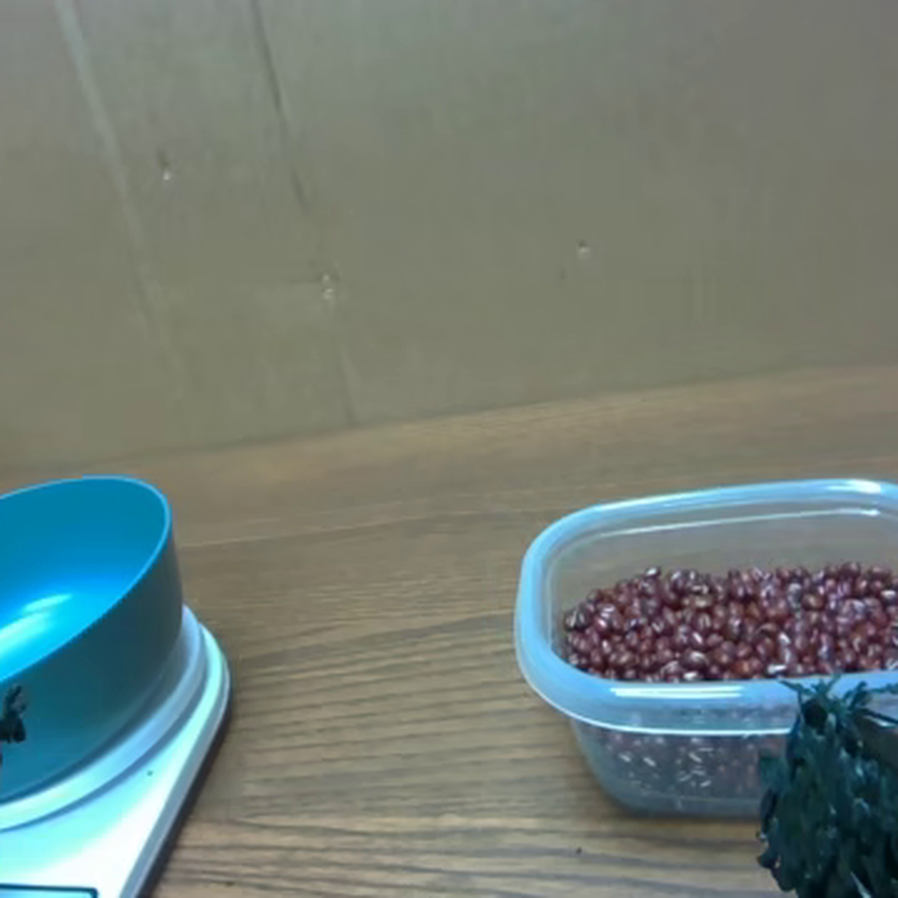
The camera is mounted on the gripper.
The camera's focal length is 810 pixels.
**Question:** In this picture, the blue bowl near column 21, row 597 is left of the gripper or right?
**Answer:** left

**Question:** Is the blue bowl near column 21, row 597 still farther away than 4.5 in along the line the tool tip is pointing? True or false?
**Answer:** true

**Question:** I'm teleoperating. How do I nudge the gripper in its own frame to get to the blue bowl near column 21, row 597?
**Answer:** left by 19.2 cm, down by 17.0 cm and forward by 26.8 cm

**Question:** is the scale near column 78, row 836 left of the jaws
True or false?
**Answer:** true

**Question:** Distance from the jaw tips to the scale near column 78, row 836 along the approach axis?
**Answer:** 14.3 cm

